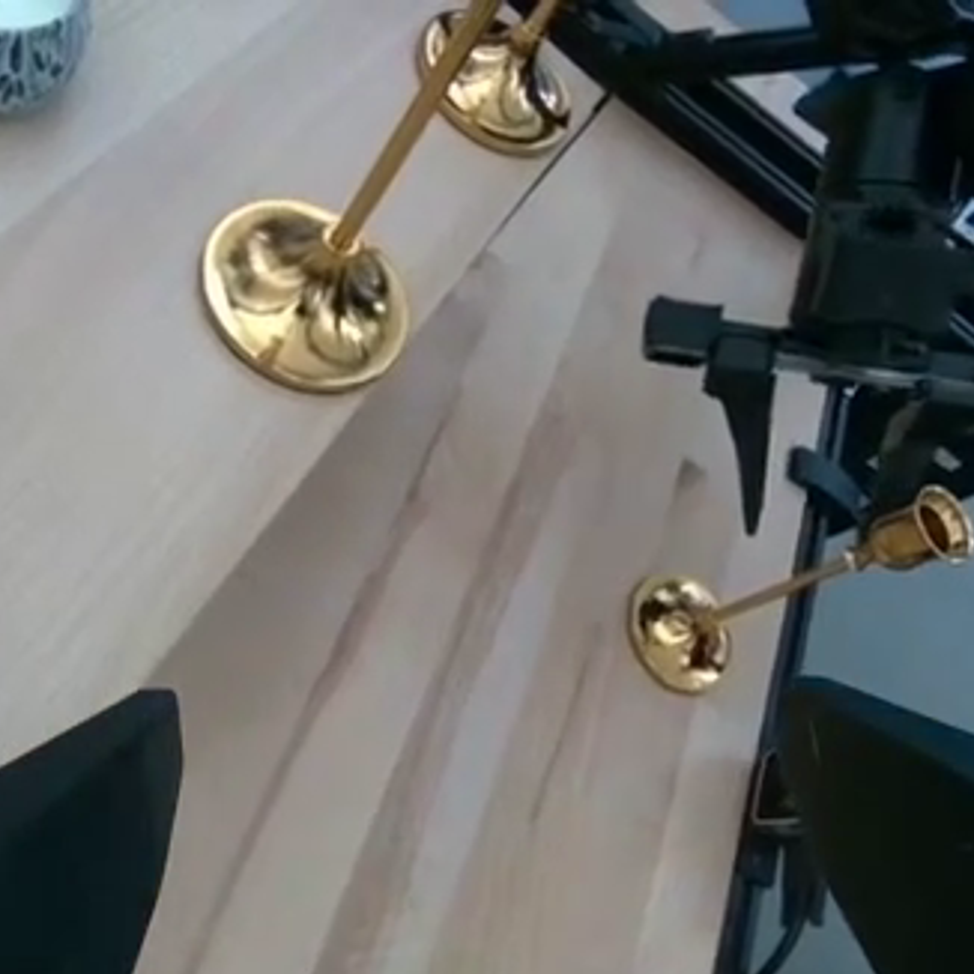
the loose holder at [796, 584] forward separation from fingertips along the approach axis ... 33.2cm
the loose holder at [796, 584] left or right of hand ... right
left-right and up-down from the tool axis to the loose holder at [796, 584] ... 18.6cm to the right and 11.8cm down
